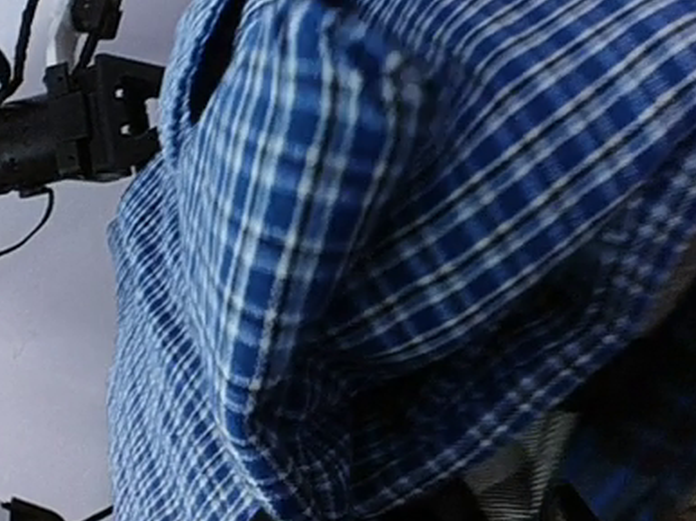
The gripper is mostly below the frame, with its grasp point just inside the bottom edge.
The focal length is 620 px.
(1) how do i move the hand so it points straight at the cloth at (334, 172), left/right and up/down
1: left 1.0 centimeters, then down 6.0 centimeters
2: left 1.0 centimeters, then up 6.0 centimeters
Solution: 2
